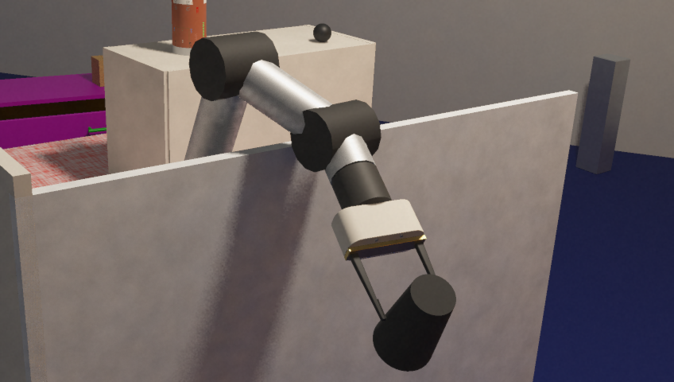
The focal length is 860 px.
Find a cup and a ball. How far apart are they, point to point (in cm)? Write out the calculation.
Cup: pixel (415, 323), depth ~ 96.1 cm
Ball: pixel (322, 33), depth ~ 182.4 cm
Difference in the image plane ~ 49.5 cm
Depth difference = 182.4 - 96.1 = 86.3 cm
Total distance = sqrt(difference in the image plane**2 + depth difference**2) = sqrt(49.5**2 + 86.3**2) = 99.5 cm
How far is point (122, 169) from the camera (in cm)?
173.9
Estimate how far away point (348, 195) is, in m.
1.072
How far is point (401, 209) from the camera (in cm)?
106.9
